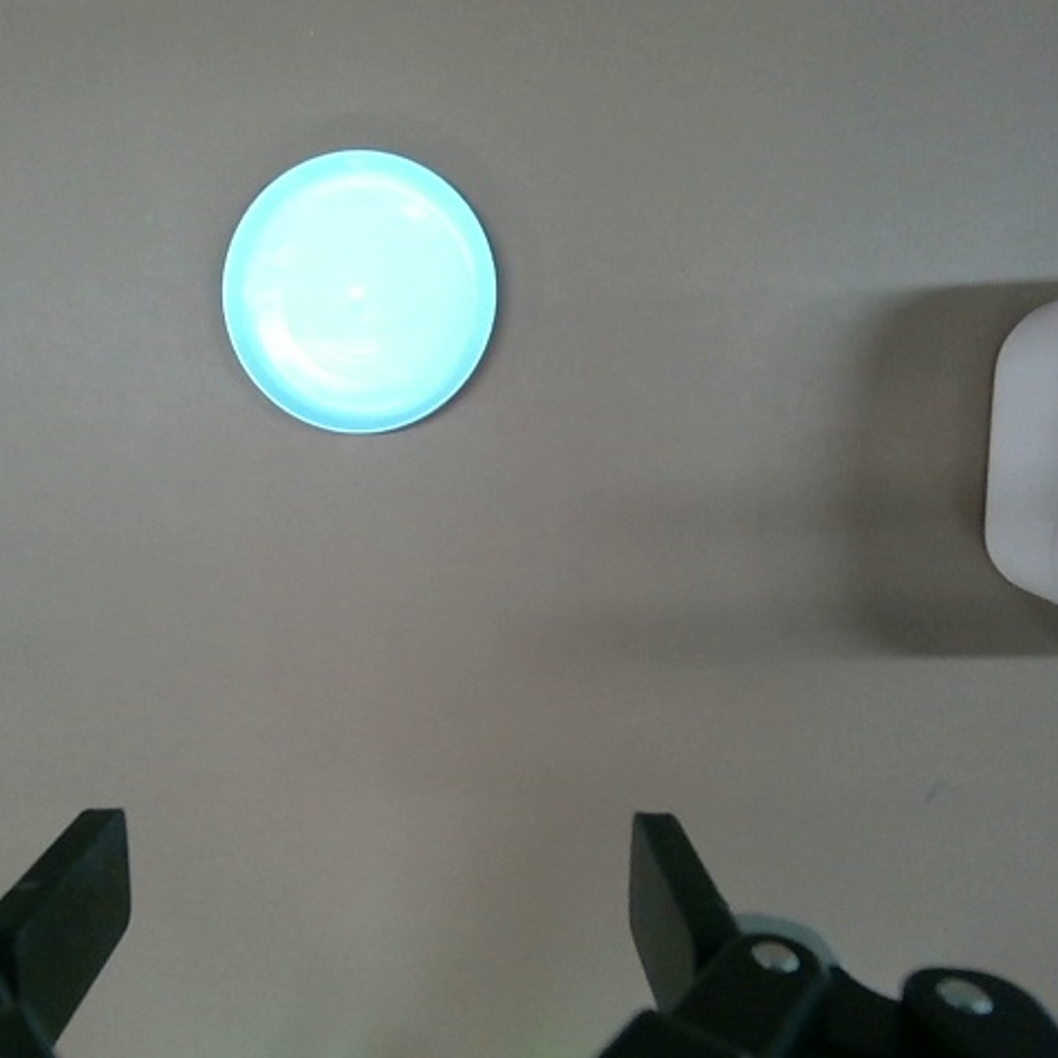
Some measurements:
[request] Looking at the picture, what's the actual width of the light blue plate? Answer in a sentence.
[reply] The light blue plate measures 18.3 cm across.
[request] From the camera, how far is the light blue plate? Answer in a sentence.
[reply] In this image, the depth of the light blue plate is roughly 57.9 cm.
